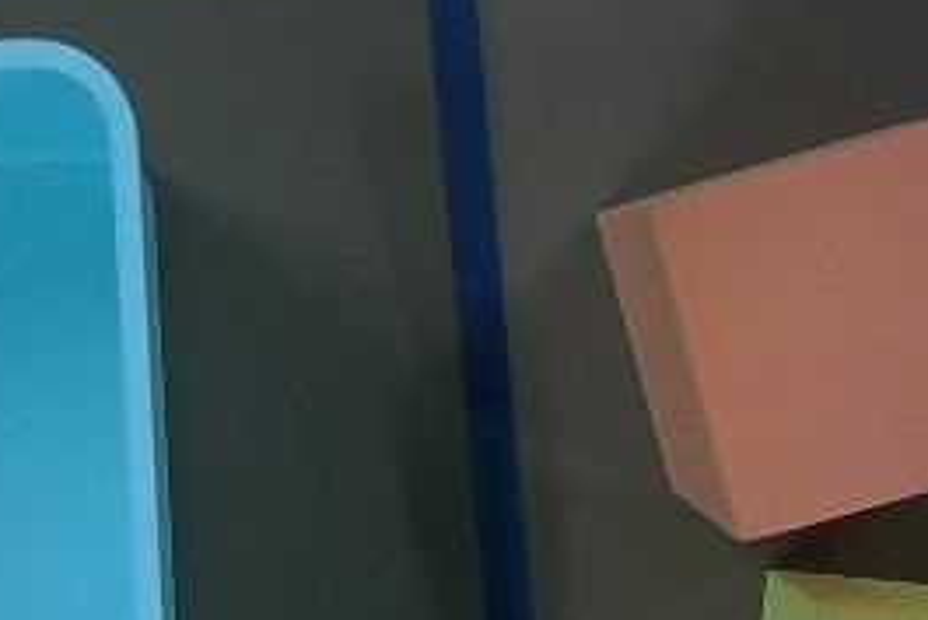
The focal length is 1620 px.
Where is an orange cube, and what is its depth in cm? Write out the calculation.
Pixel: (849, 334)
Edges: (798, 154), (894, 498)
Size in pixels = sqrt((894 - 798)^2 + (498 - 154)^2) = 357 px
True size: about 6.1 cm
Depth = focal length * true size / size in pixels = 1620 * 6.1 / 357 = 27.7 cm
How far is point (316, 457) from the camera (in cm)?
33.8
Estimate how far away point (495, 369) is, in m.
0.336
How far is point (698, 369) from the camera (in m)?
0.278
